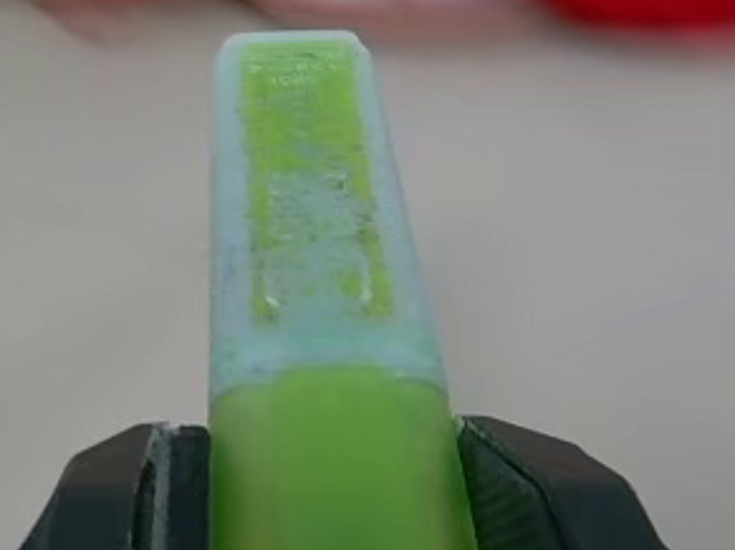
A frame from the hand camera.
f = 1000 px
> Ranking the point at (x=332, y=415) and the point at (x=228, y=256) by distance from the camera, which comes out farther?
the point at (x=228, y=256)
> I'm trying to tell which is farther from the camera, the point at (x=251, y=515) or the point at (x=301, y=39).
the point at (x=301, y=39)
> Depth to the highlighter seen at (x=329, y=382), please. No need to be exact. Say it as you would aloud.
four inches
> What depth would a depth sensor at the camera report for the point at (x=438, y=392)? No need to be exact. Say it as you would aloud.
four inches
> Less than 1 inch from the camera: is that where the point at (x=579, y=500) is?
no
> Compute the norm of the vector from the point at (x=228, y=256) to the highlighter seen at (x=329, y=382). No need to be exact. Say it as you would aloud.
one inch
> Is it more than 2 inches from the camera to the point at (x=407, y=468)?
yes
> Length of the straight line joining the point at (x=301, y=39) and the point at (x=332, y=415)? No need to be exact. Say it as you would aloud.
three inches
